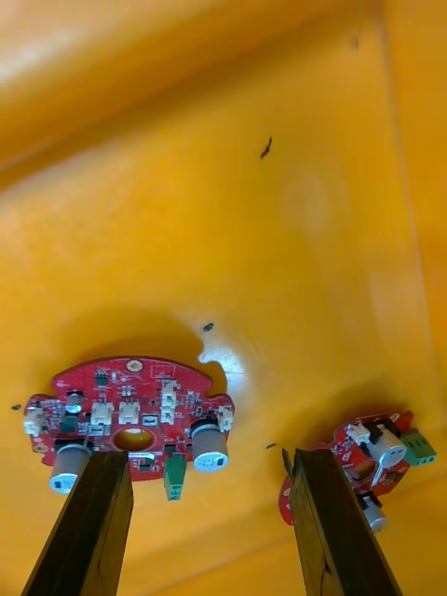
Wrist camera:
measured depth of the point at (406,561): 21.4 cm
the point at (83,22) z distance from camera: 10.9 cm
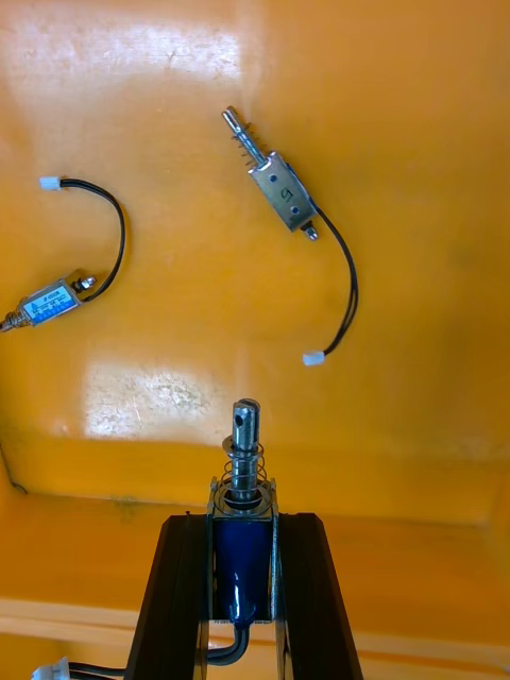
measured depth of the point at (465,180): 17.2 cm
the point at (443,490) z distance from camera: 24.5 cm
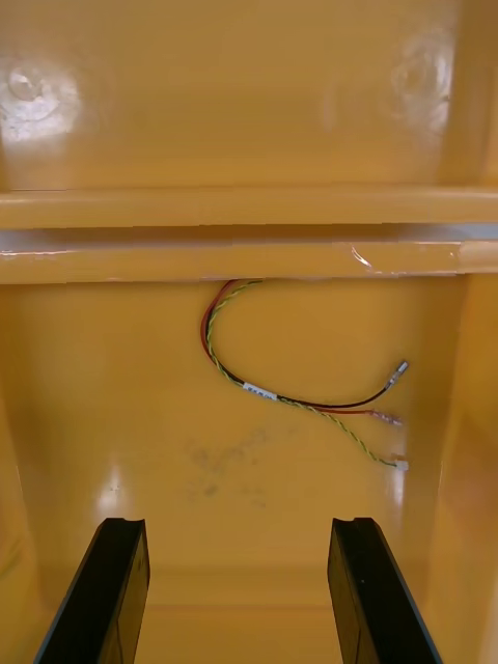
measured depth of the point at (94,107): 21.8 cm
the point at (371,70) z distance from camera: 21.2 cm
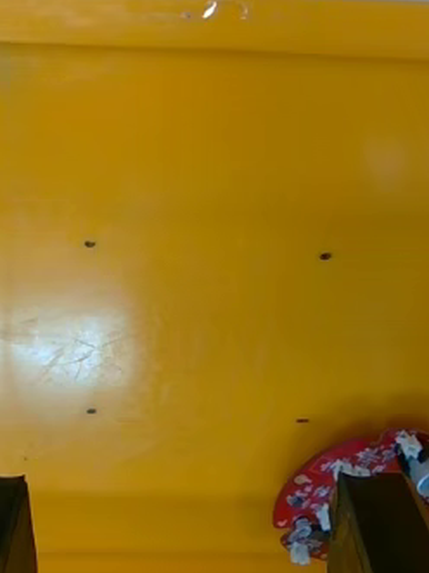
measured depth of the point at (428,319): 29.8 cm
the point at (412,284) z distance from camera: 28.8 cm
